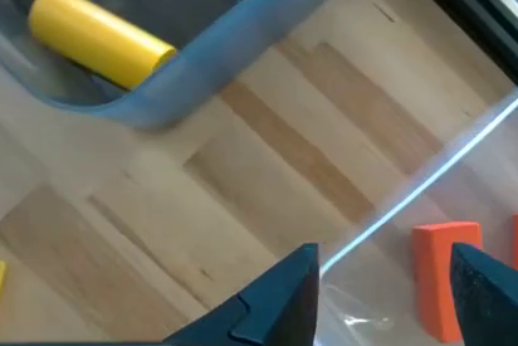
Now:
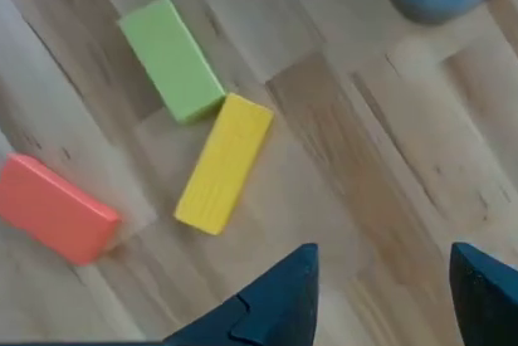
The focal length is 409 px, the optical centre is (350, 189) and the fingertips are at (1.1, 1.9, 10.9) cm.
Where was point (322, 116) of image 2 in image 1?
[65, 249]
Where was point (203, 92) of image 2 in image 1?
out of view
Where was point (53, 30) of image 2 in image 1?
out of view
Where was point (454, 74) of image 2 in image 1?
[201, 172]
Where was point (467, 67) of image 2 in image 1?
[213, 161]
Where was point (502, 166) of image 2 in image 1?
[272, 251]
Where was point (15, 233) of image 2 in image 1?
out of view
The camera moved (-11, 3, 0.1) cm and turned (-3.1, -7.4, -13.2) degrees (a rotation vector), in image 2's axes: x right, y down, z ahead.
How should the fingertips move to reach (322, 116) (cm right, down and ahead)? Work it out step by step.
Same point in image 1: (65, 249)
Lens distortion: small
Corrected for the turn = (65, 249) rotated by (3.1, 7.4, 13.2) degrees = (134, 167)
Parallax in x = 134 - 322 = -188 px
Pixels from centre = 134 - 350 = -216 px
Depth = (focal length * move right - pixels from centre * move ahead) / parallax = (409 * (-11) - (-216) * 0.1) / (-188) = (-4499 - (-21.6)) / (-188) = -4477.4 / (-188) = 23.8 cm
Right of the camera = (x - centre x) * depth / focal length = (322 - 350) * 23.8 / 409 = -1.6 cm
Down from the camera = (y - centre y) * depth / focal length = (116 - 189) * 23.8 / 409 = -4.2 cm
From the fingertips = (right, down, depth) - fingertips = (-1.6, -4.2, 23.8) - (1.1, 1.9, 10.9) = (-2.7, -6.1, 12.9) cm
Is that point where the fingertips would close? no
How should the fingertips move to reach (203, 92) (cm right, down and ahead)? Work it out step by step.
Same point in image 1: out of view, so can't triangulate
Depth ≈ 21.4 cm
Right of the camera = (x - centre x) * depth / focal length = (203 - 350) * 21.4 / 409 = -7.7 cm
Down from the camera = (y - centre y) * depth / focal length = (92 - 189) * 21.4 / 409 = -5.1 cm
From the fingertips = (right, down, depth) - fingertips = (-7.7, -5.1, 21.4) - (1.1, 1.9, 10.9) = (-8.8, -7.0, 10.5) cm
Is that point where the fingertips would close? no
